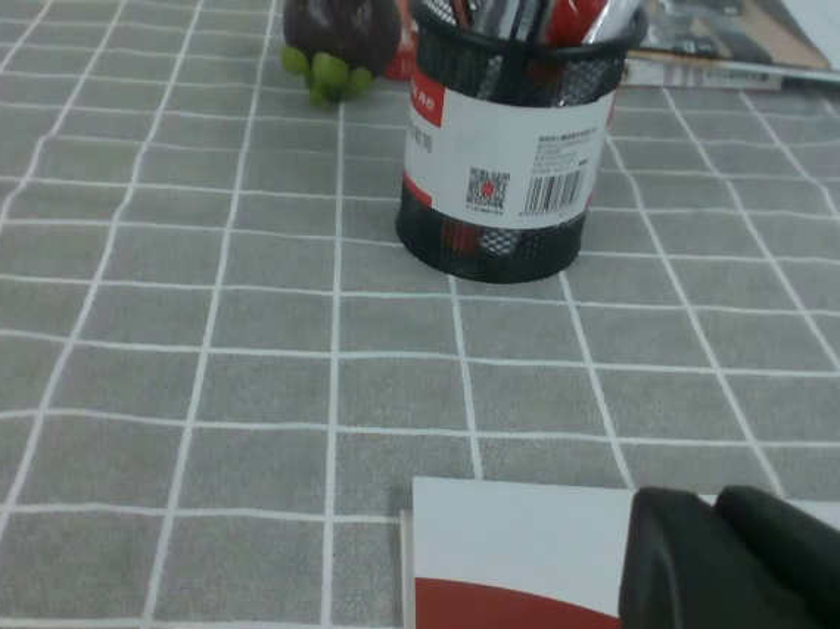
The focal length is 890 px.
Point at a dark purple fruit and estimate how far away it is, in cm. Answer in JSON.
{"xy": [341, 30], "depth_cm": 47.2}
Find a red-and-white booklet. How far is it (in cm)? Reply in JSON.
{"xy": [516, 591], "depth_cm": 25.2}
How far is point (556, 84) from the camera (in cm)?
32.0
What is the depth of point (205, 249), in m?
0.382
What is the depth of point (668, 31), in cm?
54.6
